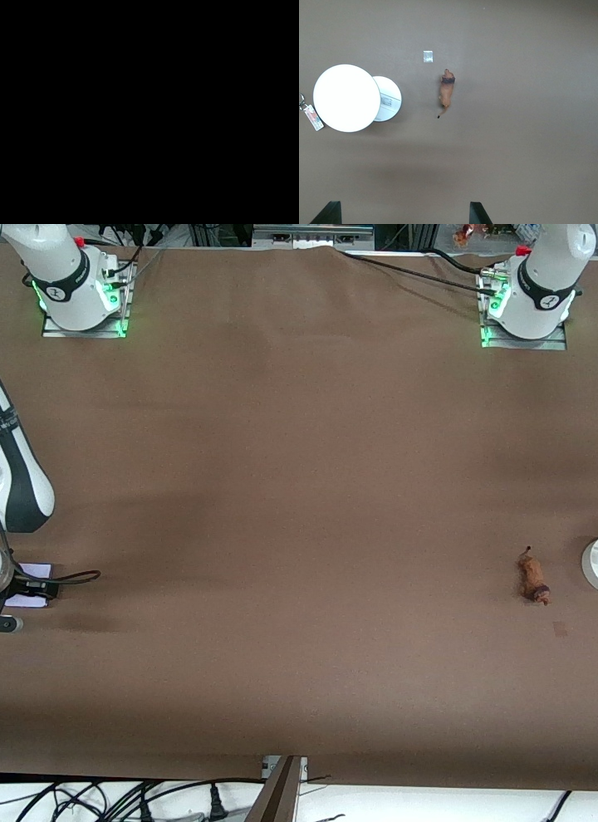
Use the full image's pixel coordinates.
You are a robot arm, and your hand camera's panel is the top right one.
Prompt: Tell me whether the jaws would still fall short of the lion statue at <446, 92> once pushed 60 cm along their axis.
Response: No.

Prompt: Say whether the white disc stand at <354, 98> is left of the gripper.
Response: Yes.

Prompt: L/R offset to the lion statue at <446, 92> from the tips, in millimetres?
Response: right by 76

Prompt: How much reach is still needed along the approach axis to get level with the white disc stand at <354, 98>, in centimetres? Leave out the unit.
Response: 22

